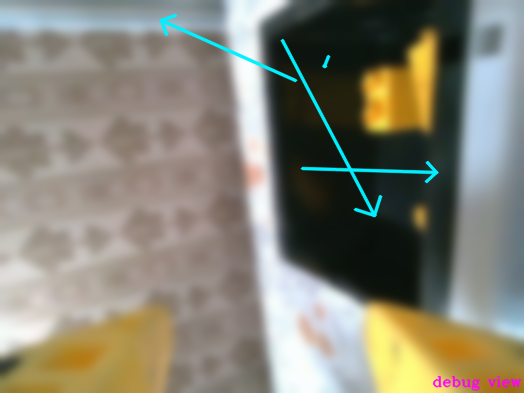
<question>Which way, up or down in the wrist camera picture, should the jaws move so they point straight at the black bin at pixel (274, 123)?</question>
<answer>Up</answer>
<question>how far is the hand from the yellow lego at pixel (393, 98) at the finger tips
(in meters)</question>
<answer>Approximately 0.126 metres</answer>
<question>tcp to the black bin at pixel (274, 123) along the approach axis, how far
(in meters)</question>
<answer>Approximately 0.111 metres</answer>
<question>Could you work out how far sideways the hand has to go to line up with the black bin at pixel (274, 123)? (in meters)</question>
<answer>Right 0.005 metres</answer>
